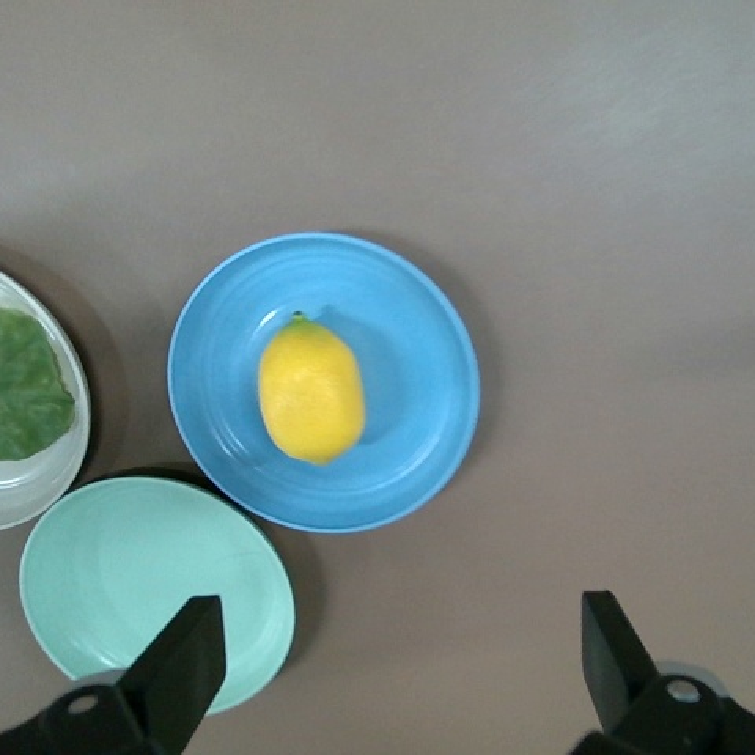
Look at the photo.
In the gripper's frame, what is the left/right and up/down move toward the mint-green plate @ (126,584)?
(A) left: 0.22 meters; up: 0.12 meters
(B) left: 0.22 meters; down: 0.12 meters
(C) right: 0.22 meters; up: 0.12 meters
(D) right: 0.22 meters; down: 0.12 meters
B
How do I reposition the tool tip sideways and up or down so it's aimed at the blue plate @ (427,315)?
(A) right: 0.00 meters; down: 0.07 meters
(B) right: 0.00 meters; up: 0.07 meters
B
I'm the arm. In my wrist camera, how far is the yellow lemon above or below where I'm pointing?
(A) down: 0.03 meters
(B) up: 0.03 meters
B
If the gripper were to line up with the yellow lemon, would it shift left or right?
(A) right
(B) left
B
